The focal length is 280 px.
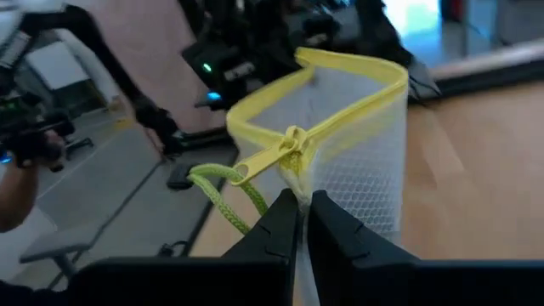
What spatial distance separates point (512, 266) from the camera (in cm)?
3.5

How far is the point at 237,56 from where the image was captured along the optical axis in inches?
14.09

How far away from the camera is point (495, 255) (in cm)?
29.2

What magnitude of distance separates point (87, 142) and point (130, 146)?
3.668 feet

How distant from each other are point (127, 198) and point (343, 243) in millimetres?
2768

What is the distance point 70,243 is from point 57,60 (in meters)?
4.825

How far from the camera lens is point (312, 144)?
0.388ft

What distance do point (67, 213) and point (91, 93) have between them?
2.999m

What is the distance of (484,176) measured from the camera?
0.379 meters

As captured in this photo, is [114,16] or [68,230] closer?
[68,230]

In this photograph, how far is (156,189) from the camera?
245.1cm

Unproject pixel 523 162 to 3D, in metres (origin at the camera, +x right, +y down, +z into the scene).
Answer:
(0.343, 0.012, 0.377)

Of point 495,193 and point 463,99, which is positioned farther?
point 463,99

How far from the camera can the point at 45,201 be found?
3010mm

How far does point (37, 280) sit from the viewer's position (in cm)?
193.9

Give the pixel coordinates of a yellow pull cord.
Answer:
(210, 189)

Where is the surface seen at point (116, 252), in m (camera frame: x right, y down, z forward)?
(-1.074, 0.677, 1.877)

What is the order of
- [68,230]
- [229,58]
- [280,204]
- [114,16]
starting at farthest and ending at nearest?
[114,16] → [68,230] → [229,58] → [280,204]
